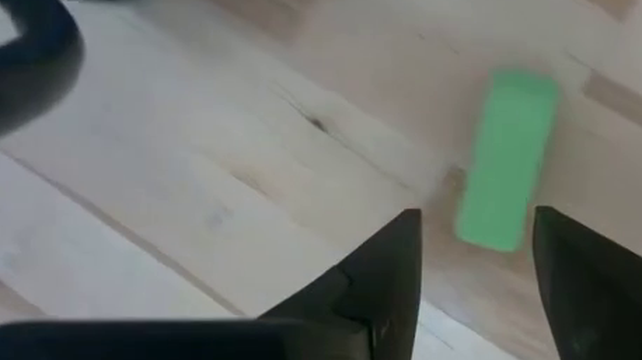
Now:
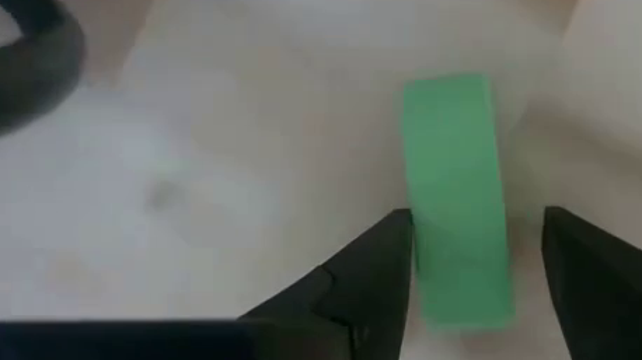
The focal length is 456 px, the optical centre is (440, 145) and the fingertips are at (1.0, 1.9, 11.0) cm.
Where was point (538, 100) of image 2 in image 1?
[598, 74]
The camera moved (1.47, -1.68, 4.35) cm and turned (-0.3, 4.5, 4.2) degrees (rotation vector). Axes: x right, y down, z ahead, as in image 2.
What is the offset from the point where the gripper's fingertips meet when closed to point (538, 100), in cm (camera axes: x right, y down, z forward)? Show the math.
Same point in image 1: (598, 74)
Lens distortion: small
Corrected for the turn = (598, 74) rotated by (0.3, -4.5, -4.2) degrees = (553, 63)
Shift in y = 63 - 100 = -37 px
Pixels from centre = 63 - 145 = -82 px
Depth = (focal length * move down - pixels from centre * move ahead) / shift = (456 * (-1.68) - (-82) * 4.35) / (-37) = (-766.08 - (-356.7)) / (-37) = -409.38 / (-37) = 11.1 cm
Right of the camera = (x - centre x) * depth / focal length = (538 - 440) * 11.1 / 456 = 2.4 cm
Down from the camera = (y - centre y) * depth / focal length = (100 - 145) * 11.1 / 456 = -1.1 cm
From the fingertips = (right, down, depth) - fingertips = (2.4, -1.1, 11.1) - (1.0, 1.9, 11.0) = (1.4, -3.0, 0.1) cm
Would closing now pinch that exact spot? no
